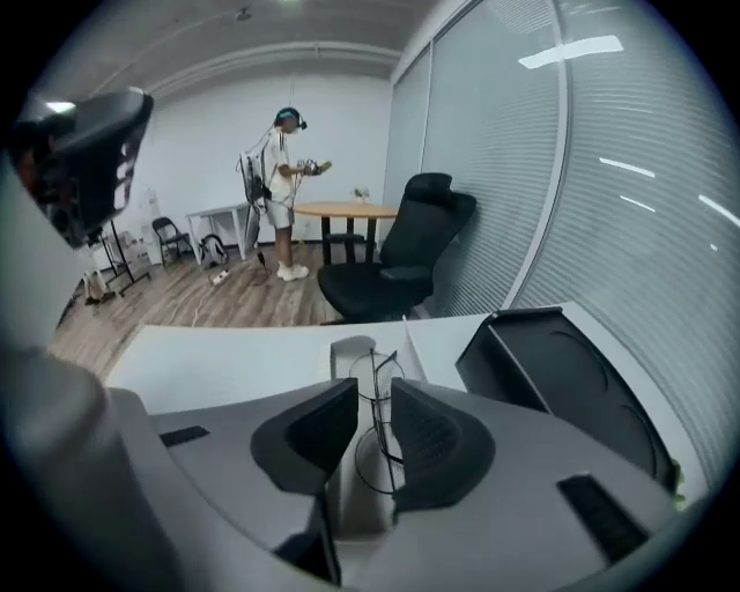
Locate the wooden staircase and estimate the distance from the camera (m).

I can't answer that: there isn't a wooden staircase in the photo.

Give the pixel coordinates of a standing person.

x=278, y=186

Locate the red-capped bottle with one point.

This photo doesn't show any red-capped bottle.

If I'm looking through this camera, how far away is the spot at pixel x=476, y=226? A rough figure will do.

about 0.8 m

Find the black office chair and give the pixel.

x=398, y=260

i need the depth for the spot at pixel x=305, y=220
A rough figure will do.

about 2.3 m

